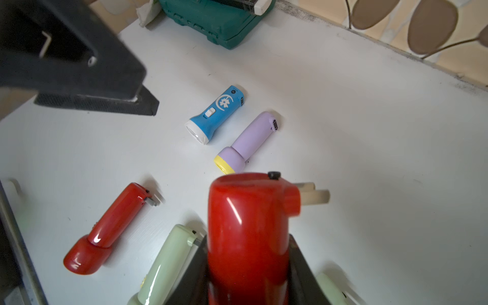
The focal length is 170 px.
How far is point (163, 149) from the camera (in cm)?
32.4
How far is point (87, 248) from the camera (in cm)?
24.0
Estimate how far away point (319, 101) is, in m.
0.324
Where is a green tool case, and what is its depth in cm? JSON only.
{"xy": [224, 22], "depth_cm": 35.8}
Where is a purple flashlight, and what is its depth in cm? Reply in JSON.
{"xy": [231, 159], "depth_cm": 26.1}
